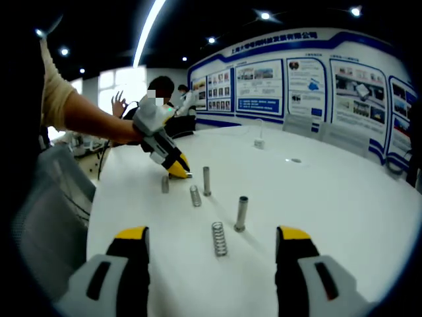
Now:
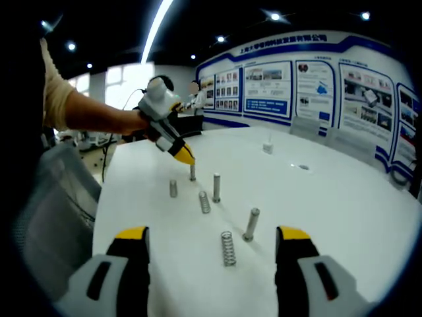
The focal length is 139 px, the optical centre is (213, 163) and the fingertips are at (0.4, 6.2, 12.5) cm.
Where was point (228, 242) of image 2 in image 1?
[219, 232]
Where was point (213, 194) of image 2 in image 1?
[204, 188]
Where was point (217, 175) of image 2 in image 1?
[206, 167]
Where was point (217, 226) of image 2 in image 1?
[208, 218]
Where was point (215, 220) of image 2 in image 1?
[206, 213]
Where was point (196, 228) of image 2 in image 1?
[187, 221]
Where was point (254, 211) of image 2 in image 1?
[242, 199]
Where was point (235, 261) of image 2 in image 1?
[227, 251]
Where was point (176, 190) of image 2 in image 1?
[168, 186]
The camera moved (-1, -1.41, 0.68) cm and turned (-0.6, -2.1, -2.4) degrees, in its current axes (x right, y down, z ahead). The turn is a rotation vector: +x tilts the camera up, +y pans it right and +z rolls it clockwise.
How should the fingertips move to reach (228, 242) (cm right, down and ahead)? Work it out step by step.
Match in image 1: (219, 232)
Lens distortion: too large to triangulate
Depth ~ 17.0 cm
Right of the camera ~ 2.1 cm
Down from the camera ~ 10.9 cm
Offset = (right, down, depth) - fingertips = (2.1, 10.9, 17.0) - (0.4, 6.2, 12.5) = (1.7, 4.7, 4.5) cm
Between the fingers? no
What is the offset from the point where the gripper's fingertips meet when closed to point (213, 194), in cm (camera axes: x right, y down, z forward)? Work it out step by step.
Match in image 1: (204, 188)
Lens distortion: small
Corrected for the turn = (204, 188) rotated by (0.6, 2.1, 2.4) degrees = (208, 186)
Parallax in y = 186 - 194 = -8 px, too small to triangulate
Depth ~ 25.9 cm
Right of the camera ~ 0.1 cm
Down from the camera ~ 5.9 cm
Offset = (right, down, depth) - fingertips = (0.1, 5.9, 25.9) - (0.4, 6.2, 12.5) = (-0.3, -0.3, 13.4) cm
Between the fingers? no
